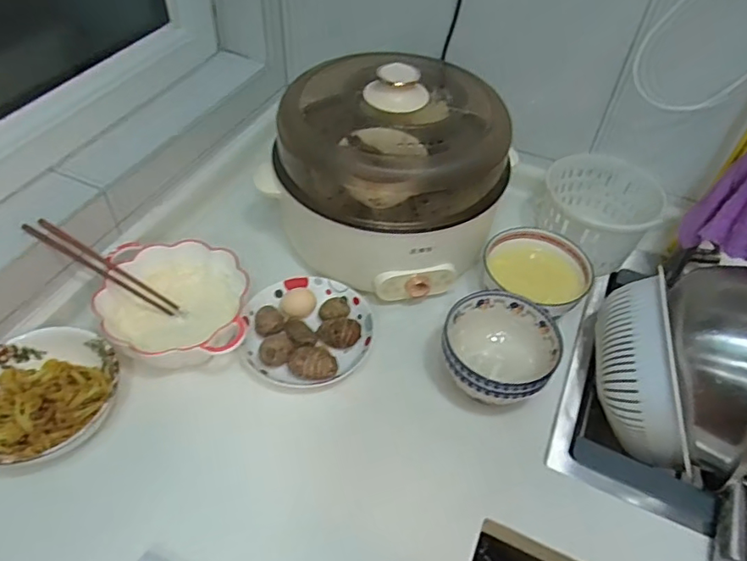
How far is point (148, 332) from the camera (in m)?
0.69
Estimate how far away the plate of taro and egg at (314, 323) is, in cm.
74.9
